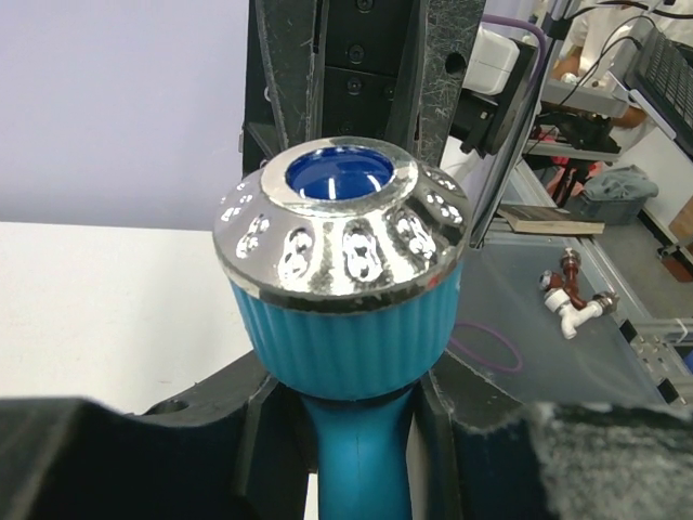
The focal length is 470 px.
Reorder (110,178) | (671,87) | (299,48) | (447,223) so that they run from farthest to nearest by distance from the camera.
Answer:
(110,178) → (671,87) → (299,48) → (447,223)

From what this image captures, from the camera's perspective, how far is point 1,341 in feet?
2.026

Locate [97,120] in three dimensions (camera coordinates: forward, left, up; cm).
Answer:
(73.2, 37.3, 21.0)

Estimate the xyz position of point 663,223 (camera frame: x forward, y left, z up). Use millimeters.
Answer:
(2494, -1770, 203)

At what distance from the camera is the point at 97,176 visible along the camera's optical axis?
2.599 feet

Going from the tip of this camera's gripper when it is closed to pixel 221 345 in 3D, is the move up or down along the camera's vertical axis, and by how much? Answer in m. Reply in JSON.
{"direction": "down", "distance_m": 0.099}

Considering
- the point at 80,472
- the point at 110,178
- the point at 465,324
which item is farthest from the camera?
the point at 110,178

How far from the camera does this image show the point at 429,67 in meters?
0.156

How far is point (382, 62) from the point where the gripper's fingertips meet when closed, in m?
0.102

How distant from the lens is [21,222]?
78.2 centimetres

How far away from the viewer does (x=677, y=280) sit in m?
2.279

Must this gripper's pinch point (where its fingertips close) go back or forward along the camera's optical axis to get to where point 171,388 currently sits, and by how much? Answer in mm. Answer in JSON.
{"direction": "forward", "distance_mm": 448}

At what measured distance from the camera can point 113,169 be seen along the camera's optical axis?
2.579 feet

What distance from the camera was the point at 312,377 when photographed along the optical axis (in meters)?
0.078

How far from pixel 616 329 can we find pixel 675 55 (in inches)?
17.71

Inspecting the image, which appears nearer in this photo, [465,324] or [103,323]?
[103,323]

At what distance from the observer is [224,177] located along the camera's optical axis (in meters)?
0.812

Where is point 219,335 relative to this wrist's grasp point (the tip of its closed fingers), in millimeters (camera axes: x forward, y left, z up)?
(518, 182, -87)

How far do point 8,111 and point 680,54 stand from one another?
1.034 m

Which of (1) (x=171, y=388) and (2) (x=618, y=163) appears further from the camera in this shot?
(2) (x=618, y=163)

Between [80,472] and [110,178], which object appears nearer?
[80,472]

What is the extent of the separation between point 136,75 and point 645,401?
0.890m

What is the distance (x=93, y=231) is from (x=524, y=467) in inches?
34.28

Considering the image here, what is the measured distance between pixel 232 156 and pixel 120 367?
36.8 cm

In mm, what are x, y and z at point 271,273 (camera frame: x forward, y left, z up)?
(62, 10, -2)

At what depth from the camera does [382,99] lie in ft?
0.623

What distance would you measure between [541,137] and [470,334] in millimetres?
852
